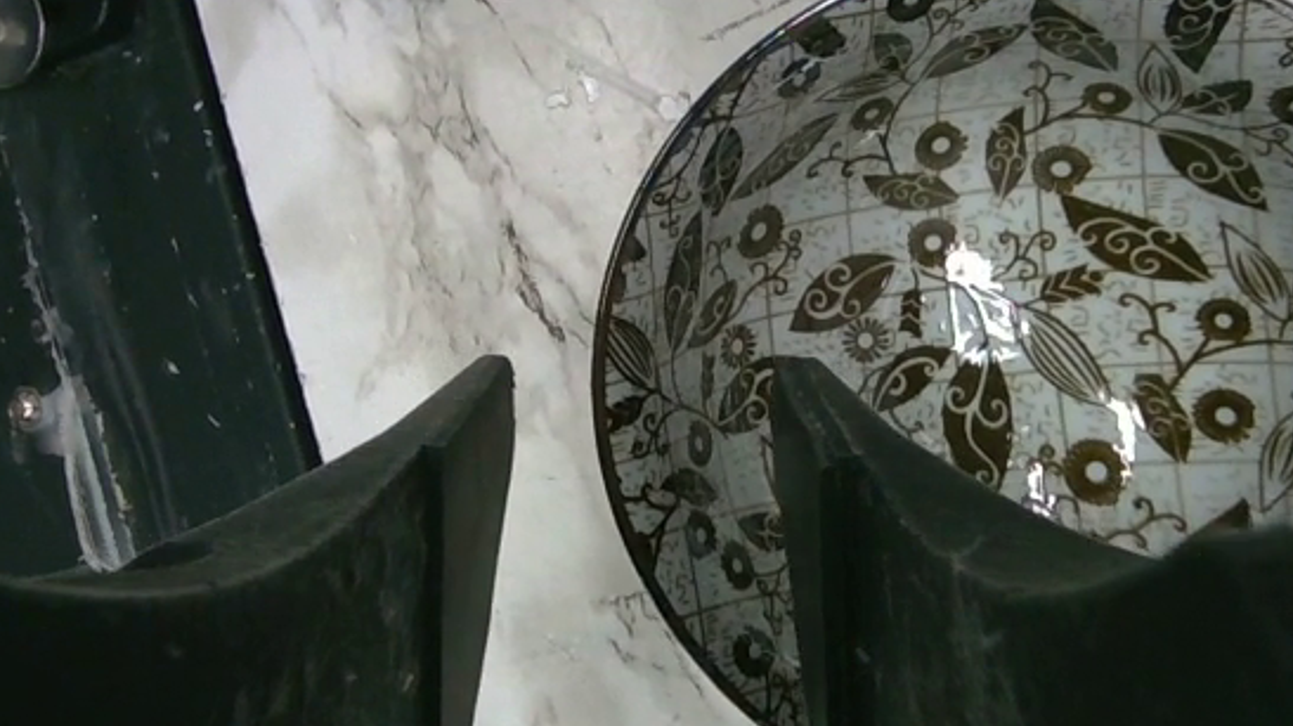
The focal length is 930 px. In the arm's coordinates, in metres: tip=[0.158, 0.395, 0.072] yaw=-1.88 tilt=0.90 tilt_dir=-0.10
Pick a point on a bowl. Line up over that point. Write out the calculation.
Bowl: pixel (1088, 204)
Where the gripper would land: (642, 371)
Gap right in the image ~ 0.071 m
Gap up in the image ~ 0.027 m
Image right, in the arm's axes = (cos(yaw), sin(yaw)) = (cos(-1.88), sin(-1.88)) = (-0.304, -0.953)
Image up, in the arm's axes = (-sin(yaw), cos(yaw)) = (0.953, -0.304)
Move = gap right * image right + gap up * image up = 0.071 * (-0.304, -0.953) + 0.027 * (0.953, -0.304) = (0.004, -0.076) m
Target = tip + move = (0.158, 0.395) + (0.004, -0.076) = (0.162, 0.319) m
Length of the move = sqrt(0.004**2 + (-0.076)**2) = 0.076 m
Already lined up (within 0.02 m)? 0.076 >= 0.02, so no
